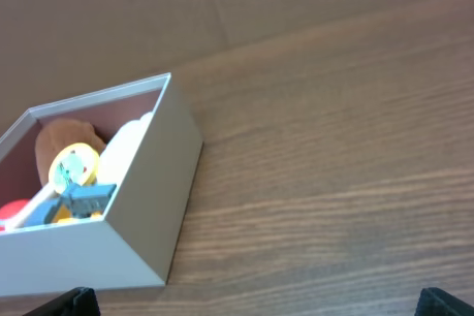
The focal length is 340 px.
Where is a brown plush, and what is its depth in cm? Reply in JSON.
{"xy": [65, 132], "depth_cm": 35.1}
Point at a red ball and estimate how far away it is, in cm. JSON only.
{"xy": [8, 211], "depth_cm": 31.3}
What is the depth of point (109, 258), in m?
0.251
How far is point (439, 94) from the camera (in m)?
0.347
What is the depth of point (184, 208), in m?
0.332
